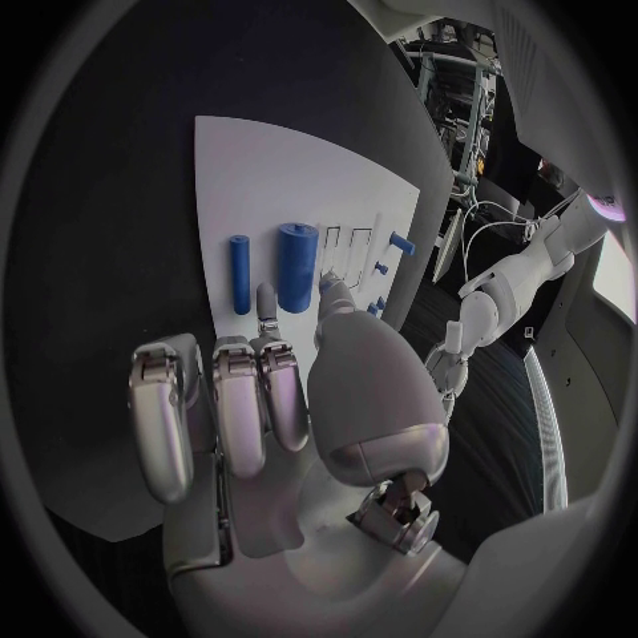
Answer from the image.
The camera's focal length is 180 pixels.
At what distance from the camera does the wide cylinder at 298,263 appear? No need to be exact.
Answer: 14 cm
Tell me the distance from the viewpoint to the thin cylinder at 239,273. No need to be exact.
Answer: 12 cm
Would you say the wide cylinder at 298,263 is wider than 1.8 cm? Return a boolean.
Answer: True
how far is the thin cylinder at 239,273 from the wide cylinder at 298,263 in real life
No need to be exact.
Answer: 5 cm
